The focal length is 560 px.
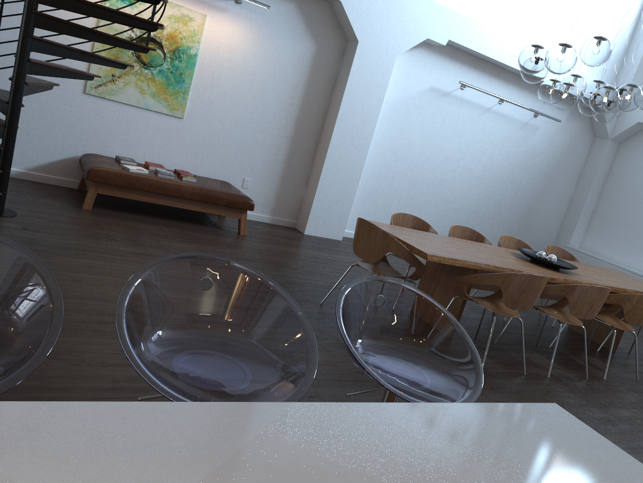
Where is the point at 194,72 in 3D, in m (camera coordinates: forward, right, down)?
(6.49, -1.47, -1.97)

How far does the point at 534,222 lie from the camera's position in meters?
9.76

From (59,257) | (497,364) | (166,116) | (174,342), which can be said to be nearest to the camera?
(174,342)

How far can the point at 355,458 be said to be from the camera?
3.57 ft

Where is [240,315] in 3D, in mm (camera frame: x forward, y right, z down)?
(1609, -233, 213)

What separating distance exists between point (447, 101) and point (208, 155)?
3637mm

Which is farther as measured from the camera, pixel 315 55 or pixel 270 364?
pixel 315 55

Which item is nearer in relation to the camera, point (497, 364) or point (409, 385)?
point (409, 385)

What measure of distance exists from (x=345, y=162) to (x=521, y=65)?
10.1 ft

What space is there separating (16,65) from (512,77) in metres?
6.87

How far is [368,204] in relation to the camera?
813 cm

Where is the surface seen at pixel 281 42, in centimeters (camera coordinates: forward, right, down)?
(683, -49, -244)

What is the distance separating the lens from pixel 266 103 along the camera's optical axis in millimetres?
6983

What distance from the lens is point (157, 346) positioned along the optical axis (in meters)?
1.43

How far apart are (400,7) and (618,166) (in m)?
5.15

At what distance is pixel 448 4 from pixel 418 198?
2.75m

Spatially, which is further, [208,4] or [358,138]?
[358,138]

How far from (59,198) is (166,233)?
119cm

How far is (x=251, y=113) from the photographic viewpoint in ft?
22.8

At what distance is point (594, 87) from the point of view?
5008 millimetres

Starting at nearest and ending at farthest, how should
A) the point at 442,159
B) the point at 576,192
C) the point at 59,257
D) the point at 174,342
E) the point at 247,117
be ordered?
1. the point at 174,342
2. the point at 59,257
3. the point at 247,117
4. the point at 442,159
5. the point at 576,192

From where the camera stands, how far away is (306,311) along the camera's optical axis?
176 inches

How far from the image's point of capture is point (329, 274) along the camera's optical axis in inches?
228
